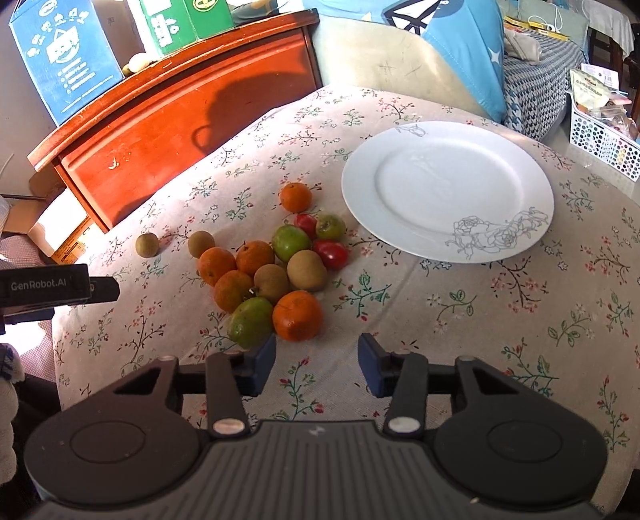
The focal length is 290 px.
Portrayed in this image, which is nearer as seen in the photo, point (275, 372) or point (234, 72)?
point (275, 372)

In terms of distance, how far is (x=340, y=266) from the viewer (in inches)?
8.81

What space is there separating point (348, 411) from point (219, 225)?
224 millimetres

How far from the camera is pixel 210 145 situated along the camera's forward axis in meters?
0.417

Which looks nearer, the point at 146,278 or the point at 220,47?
the point at 146,278

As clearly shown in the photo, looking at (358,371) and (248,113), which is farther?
(248,113)

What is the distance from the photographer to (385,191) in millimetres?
265

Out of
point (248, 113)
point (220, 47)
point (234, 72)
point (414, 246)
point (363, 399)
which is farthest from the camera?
point (248, 113)

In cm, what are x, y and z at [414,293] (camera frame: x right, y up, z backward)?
(7.0, -1.7, -20.2)

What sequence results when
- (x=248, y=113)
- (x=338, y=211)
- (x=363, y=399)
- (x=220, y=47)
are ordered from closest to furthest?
1. (x=363, y=399)
2. (x=338, y=211)
3. (x=220, y=47)
4. (x=248, y=113)

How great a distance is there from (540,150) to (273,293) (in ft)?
1.105

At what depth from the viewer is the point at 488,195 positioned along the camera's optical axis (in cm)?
23.4

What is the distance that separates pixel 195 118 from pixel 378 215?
12.68 inches

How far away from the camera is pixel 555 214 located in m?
0.209

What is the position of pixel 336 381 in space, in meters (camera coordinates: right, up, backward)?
(0.013, -0.069, -0.175)

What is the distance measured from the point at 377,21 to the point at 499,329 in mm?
423

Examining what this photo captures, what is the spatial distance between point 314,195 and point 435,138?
0.154 m

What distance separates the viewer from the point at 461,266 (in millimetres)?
206

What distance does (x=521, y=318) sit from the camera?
6.64 inches

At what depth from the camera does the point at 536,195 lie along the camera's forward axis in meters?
0.210

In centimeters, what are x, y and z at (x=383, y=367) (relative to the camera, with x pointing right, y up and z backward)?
(2.2, -3.3, -9.3)

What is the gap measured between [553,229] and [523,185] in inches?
2.06

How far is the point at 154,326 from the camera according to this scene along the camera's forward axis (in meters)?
0.233
